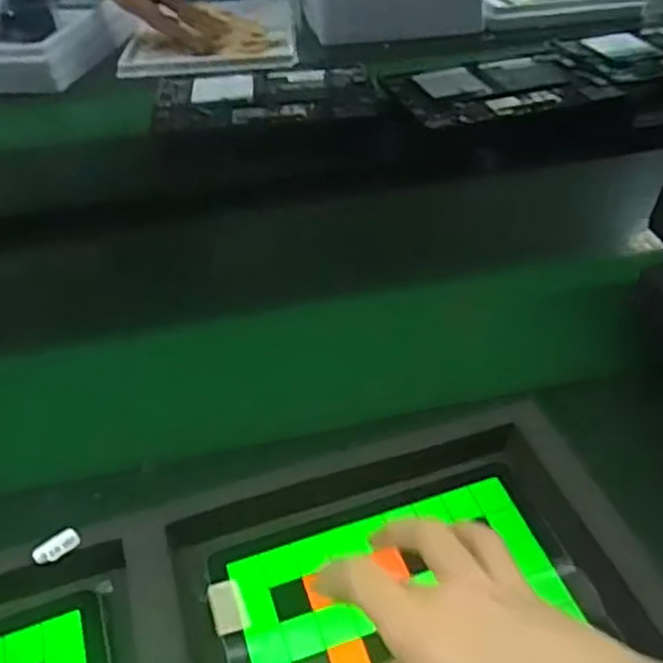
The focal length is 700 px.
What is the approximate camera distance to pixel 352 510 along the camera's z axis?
0.37m

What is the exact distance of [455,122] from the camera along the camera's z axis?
0.76 metres

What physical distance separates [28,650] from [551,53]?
86.4cm

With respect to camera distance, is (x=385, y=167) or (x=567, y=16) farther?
(x=567, y=16)

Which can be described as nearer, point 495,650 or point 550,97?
point 495,650

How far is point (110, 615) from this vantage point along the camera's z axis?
0.32 m

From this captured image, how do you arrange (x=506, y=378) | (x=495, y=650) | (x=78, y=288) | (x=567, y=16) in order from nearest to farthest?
(x=495, y=650) → (x=506, y=378) → (x=78, y=288) → (x=567, y=16)

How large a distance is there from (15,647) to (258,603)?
0.11 meters

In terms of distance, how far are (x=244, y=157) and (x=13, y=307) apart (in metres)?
0.29

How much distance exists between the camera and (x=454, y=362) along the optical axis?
57.6cm

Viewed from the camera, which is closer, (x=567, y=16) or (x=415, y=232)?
(x=415, y=232)

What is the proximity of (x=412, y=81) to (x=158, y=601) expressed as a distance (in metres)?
0.70

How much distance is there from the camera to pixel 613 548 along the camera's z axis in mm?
324

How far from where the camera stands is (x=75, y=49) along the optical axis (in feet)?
3.01

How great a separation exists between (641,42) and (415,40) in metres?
0.29

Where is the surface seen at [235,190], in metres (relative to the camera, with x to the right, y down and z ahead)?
(-0.108, -0.158, 0.784)

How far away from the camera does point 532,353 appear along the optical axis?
54.6 centimetres

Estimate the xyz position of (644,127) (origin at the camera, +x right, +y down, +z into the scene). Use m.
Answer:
(0.347, -0.226, 0.777)

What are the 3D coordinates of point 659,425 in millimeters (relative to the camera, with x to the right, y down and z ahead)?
(218, 62, 467)

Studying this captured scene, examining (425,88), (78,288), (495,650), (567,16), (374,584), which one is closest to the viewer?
(495,650)

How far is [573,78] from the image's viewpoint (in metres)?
0.82

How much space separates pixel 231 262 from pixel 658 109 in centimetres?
51.3

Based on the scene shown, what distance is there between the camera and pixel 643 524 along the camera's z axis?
1.529 ft
